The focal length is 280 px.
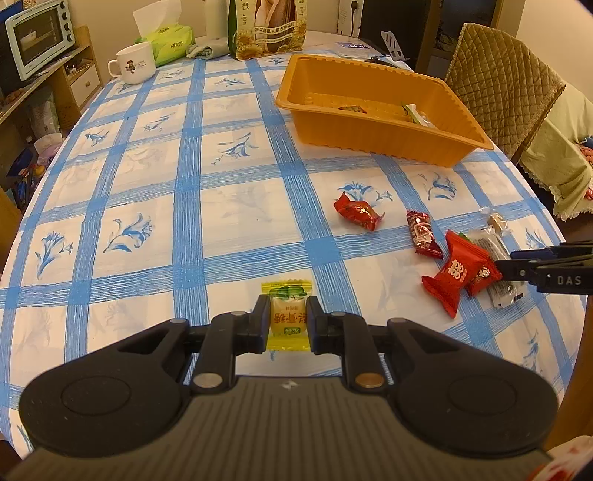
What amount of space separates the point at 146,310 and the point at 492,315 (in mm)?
315

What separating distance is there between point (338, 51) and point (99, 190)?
2.011 ft

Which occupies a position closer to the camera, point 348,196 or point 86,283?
point 86,283

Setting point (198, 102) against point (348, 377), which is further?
point (198, 102)

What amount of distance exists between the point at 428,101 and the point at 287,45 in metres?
0.38

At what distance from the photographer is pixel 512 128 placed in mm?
615

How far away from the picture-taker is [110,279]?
0.22 metres

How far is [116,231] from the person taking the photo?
0.816ft

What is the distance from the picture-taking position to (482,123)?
2.387 feet

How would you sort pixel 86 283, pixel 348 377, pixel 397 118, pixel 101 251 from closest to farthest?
pixel 348 377 < pixel 86 283 < pixel 101 251 < pixel 397 118

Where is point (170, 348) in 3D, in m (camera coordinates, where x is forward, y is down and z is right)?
(0.073, 0.034, -0.036)

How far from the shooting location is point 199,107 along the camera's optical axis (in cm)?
39.4

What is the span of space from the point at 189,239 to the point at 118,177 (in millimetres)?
155

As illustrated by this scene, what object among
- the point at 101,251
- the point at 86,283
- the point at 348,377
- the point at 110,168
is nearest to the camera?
the point at 348,377

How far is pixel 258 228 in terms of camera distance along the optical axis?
25.7 cm

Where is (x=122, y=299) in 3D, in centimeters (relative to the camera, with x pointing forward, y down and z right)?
(20.7, 5.7, -14.7)

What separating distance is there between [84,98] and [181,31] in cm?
77.3

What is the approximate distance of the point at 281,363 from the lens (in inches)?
7.32

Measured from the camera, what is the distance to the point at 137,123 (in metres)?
0.37

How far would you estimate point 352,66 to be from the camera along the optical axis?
0.39 meters

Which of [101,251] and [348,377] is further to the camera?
[101,251]

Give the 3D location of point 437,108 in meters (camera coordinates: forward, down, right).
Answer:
(0.386, -0.214, 0.253)

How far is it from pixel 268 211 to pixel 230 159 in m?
0.10
